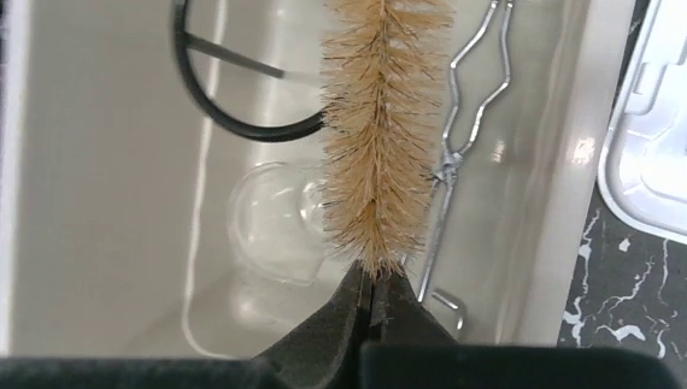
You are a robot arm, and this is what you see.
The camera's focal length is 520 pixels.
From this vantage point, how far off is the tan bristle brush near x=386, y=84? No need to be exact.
Approximately 4 inches
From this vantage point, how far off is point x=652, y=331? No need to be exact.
Approximately 10 inches
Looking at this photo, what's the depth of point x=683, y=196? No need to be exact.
Approximately 9 inches
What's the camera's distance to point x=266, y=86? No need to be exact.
Approximately 13 inches
